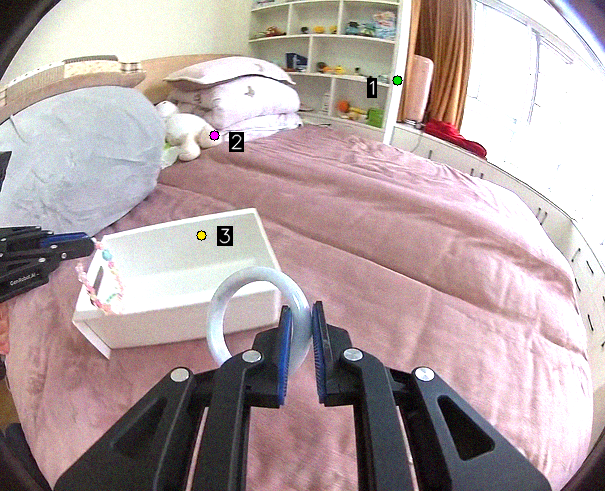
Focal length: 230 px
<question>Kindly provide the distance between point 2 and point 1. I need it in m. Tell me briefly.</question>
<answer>Best guess: 1.129 m.</answer>
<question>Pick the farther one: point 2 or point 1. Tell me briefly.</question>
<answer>The farther one is point 1.</answer>
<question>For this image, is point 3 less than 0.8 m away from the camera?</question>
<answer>Yes.</answer>
